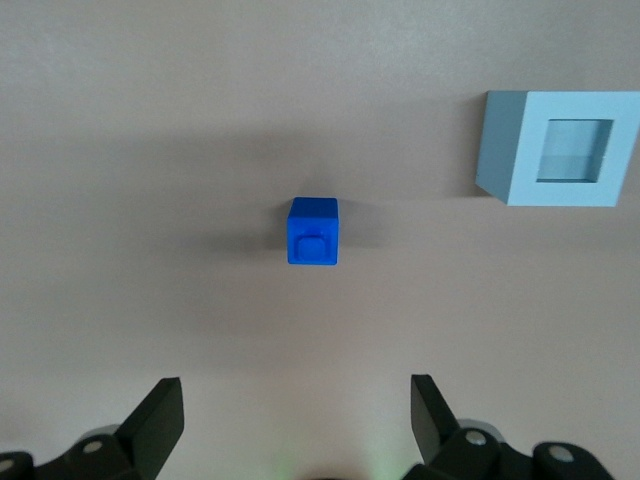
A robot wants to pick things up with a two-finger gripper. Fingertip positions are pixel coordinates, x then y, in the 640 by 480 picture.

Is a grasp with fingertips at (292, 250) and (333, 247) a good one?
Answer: No

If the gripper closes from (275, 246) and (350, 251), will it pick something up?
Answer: Yes

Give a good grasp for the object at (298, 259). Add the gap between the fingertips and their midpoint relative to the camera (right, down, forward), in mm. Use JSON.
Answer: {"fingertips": [[277, 232], [349, 233]], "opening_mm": 68, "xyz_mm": [-10, -7, 366]}

